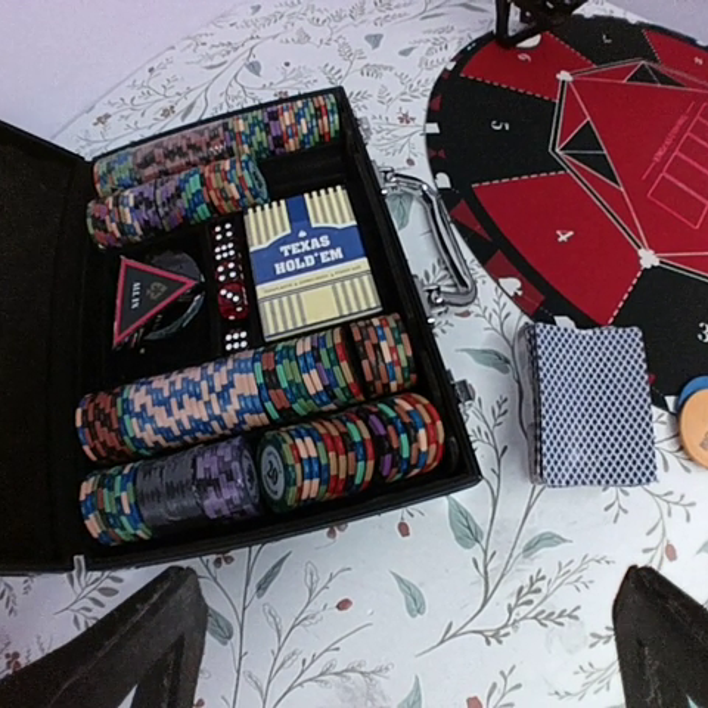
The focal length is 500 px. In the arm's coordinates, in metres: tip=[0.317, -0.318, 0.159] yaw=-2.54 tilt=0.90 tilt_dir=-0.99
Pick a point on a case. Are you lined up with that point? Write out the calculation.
Case: pixel (15, 369)
Where the gripper would land if lowered vertically: (404, 585)
Gap right in the image ≈ -0.218 m
Gap up in the image ≈ 0.091 m
Image right, in the arm's axes = (cos(yaw), sin(yaw)) = (cos(-2.54), sin(-2.54)) = (-0.824, -0.566)
Image up, in the arm's axes = (-sin(yaw), cos(yaw)) = (0.566, -0.824)
Move = gap right × image right + gap up × image up = -0.218 × (-0.824, -0.566) + 0.091 × (0.566, -0.824) = (0.231, 0.048) m
Goal = tip + move = (0.317, -0.318) + (0.231, 0.048) = (0.548, -0.270) m
Distance to move = √(0.231² + 0.048²) = 0.236 m
Lined up (within 0.02 m)? 0.236 ≥ 0.02, so no
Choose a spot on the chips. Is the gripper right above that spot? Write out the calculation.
Chips: pixel (236, 398)
Where the gripper would land if lowered vertically: (404, 585)
Gap right in the image ≈ -0.080 m
Gap up in the image ≈ 0.083 m
Image right, in the arm's axes = (cos(yaw), sin(yaw)) = (cos(-2.54), sin(-2.54)) = (-0.824, -0.566)
Image up, in the arm's axes = (-sin(yaw), cos(yaw)) = (0.566, -0.824)
Move = gap right × image right + gap up × image up = -0.080 × (-0.824, -0.566) + 0.083 × (0.566, -0.824) = (0.113, -0.023) m
Goal = tip + move = (0.317, -0.318) + (0.113, -0.023) = (0.430, -0.341) m
Distance to move = √(0.113² + (-0.023)²) = 0.115 m
Lined up (within 0.02 m)? 0.115 ≥ 0.02, so no
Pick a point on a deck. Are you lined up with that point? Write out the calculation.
Deck: pixel (586, 403)
Where the gripper would land if lowered vertically: (404, 585)
Gap right in the image ≈ 0.092 m
Gap up in the image ≈ 0.086 m
Image right, in the arm's axes = (cos(yaw), sin(yaw)) = (cos(-2.54), sin(-2.54)) = (-0.824, -0.566)
Image up, in the arm's axes = (-sin(yaw), cos(yaw)) = (0.566, -0.824)
Move = gap right × image right + gap up × image up = 0.092 × (-0.824, -0.566) + 0.086 × (0.566, -0.824) = (-0.027, -0.123) m
Goal = tip + move = (0.317, -0.318) + (-0.027, -0.123) = (0.290, -0.441) m
Distance to move = √((-0.027)² + (-0.123)²) = 0.126 m
Lined up (within 0.02 m)? 0.126 ≥ 0.02, so no
